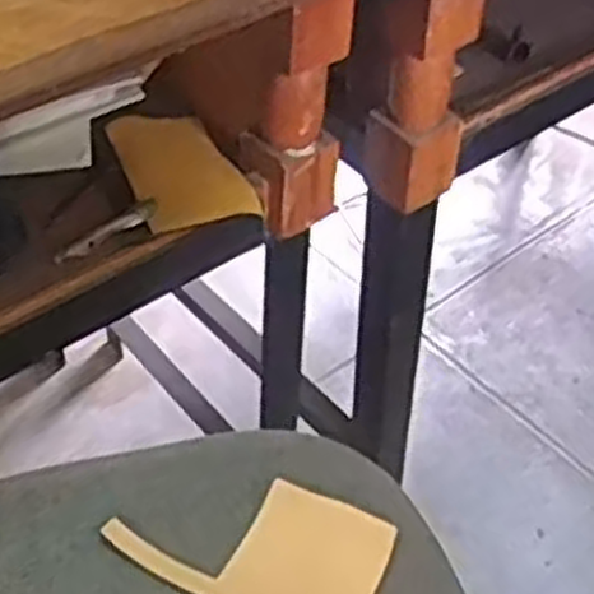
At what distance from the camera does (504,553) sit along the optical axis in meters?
1.15

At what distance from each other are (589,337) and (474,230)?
24.8 cm

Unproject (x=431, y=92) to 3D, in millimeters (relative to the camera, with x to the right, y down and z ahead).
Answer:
(84, -128, 632)

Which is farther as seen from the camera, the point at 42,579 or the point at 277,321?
the point at 277,321

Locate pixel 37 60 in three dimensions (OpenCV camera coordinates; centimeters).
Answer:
(-11.5, -10.5, 44.6)

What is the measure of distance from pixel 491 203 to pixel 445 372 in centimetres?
35.5

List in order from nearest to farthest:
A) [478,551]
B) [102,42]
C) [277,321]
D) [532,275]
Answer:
[102,42] < [277,321] < [478,551] < [532,275]

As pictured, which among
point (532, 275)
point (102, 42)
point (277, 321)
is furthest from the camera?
point (532, 275)

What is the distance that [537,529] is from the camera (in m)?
1.17

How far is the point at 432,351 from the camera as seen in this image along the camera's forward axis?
137.4 cm

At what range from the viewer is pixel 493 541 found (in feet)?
3.80

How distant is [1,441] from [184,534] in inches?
30.12

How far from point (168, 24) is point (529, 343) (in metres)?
1.00

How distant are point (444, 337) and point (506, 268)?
167 mm

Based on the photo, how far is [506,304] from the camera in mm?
1433

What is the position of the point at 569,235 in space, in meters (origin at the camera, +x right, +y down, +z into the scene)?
(0.409, -0.093, 1.536)

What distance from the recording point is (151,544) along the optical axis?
1.886 feet

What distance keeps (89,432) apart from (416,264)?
0.68 meters

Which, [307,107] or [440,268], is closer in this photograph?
[307,107]

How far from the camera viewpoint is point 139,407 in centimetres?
131.4

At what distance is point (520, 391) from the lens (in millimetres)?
1327

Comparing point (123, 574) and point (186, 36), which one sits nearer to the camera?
point (186, 36)

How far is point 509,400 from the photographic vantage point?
1316 millimetres
